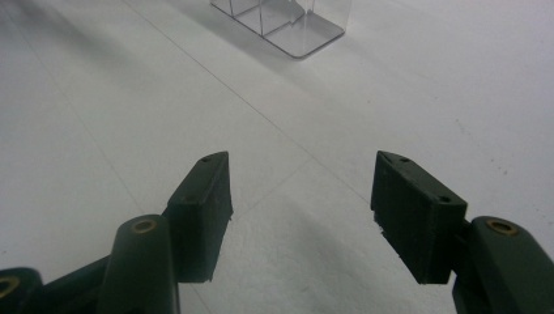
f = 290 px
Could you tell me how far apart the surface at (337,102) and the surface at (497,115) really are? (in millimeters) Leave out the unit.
104

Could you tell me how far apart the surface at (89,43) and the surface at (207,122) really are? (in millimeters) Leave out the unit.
147

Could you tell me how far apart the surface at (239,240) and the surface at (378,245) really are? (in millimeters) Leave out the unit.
69

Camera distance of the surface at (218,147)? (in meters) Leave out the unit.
0.176

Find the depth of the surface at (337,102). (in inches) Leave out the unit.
7.7

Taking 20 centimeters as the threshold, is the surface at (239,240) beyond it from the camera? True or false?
False

